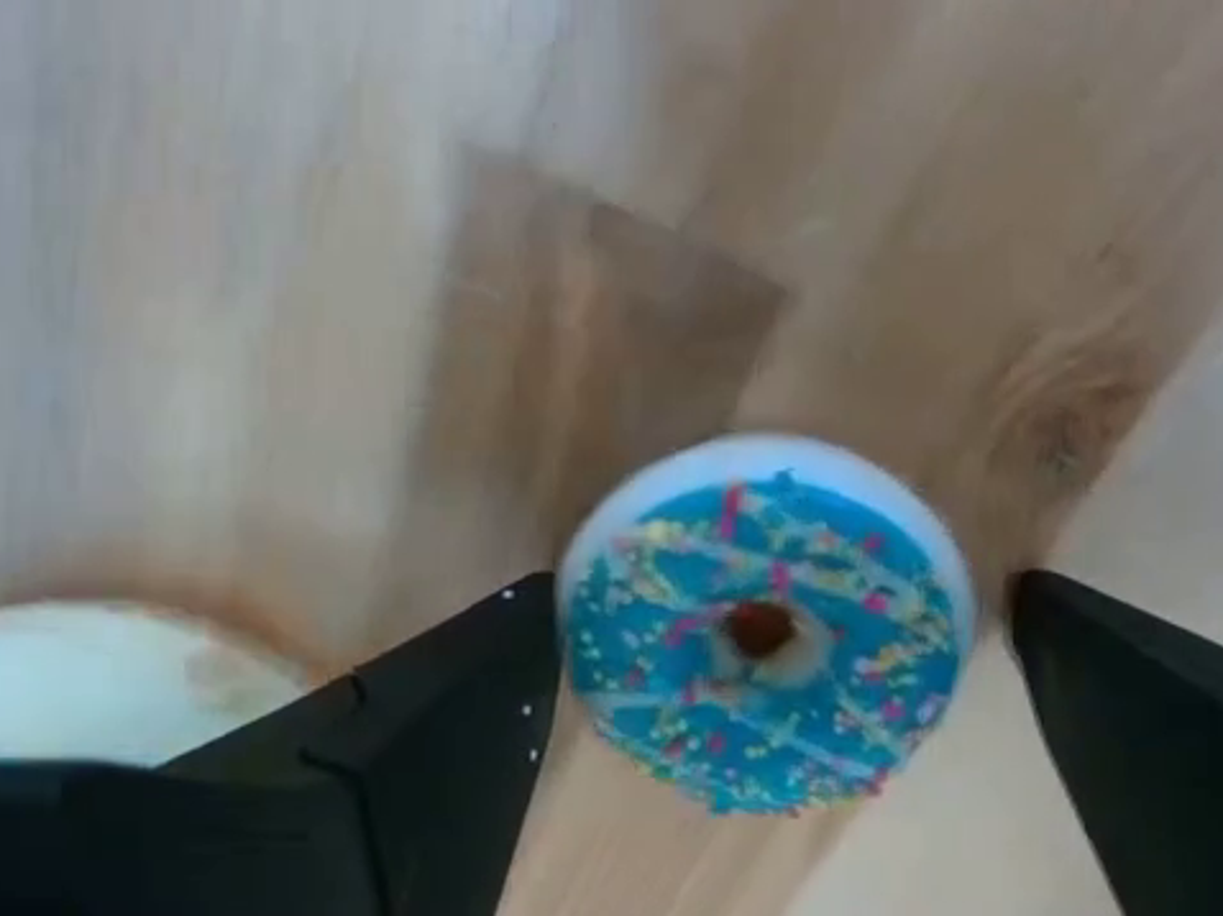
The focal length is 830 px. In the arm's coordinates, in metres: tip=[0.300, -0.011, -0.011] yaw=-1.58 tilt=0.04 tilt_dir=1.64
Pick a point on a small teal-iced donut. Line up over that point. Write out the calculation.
Small teal-iced donut: pixel (763, 589)
Spot straight below the gripper: (798, 613)
Offset right in the picture ~ -0.005 m
Offset up in the picture ~ 0.013 m
Picture right, in the arm's axes = (cos(yaw), sin(yaw)) = (cos(-1.58), sin(-1.58)) = (-0.009, -1.000)
Picture up, in the arm's axes = (-sin(yaw), cos(yaw)) = (1.000, -0.009)
Move = offset right * picture right + offset up * picture up = -0.005 * (-0.009, -1.000) + 0.013 * (1.000, -0.009) = (0.013, 0.005) m
New position = tip + move = (0.300, -0.011) + (0.013, 0.005) = (0.313, -0.006) m
Distance to move = sqrt(0.013**2 + 0.005**2) = 0.014 m
Lined up before moving (within 0.02 m)? 0.014 < 0.02, so yes
